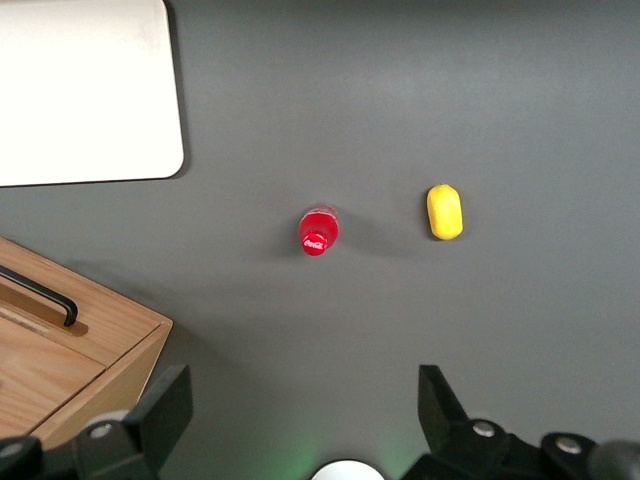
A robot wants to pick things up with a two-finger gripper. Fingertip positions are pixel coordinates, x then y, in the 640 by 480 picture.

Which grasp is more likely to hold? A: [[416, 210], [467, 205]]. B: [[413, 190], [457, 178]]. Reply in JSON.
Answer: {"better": "A", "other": "slips"}

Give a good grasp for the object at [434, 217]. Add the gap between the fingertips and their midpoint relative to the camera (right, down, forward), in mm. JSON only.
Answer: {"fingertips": [[421, 214], [463, 207]], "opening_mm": 65, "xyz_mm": [179, -45, 586]}

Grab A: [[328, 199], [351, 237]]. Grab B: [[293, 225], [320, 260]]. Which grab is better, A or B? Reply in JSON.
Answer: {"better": "B", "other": "misses"}

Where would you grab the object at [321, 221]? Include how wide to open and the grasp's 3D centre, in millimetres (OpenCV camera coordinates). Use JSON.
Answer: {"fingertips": [[307, 209], [332, 261]], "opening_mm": 74, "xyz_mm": [-5, -6, 483]}

